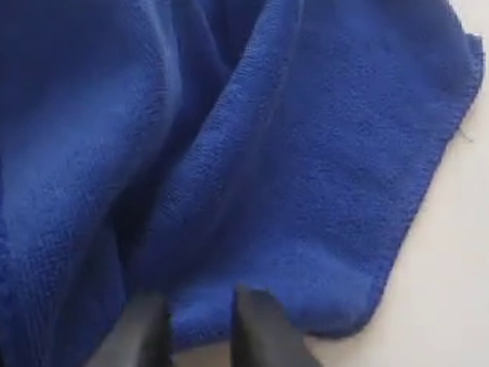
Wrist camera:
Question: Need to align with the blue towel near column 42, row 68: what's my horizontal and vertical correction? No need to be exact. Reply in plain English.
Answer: 4cm to the left and 2cm up, roughly.

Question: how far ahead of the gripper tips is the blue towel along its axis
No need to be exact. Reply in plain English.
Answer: 9cm from the fingertips.

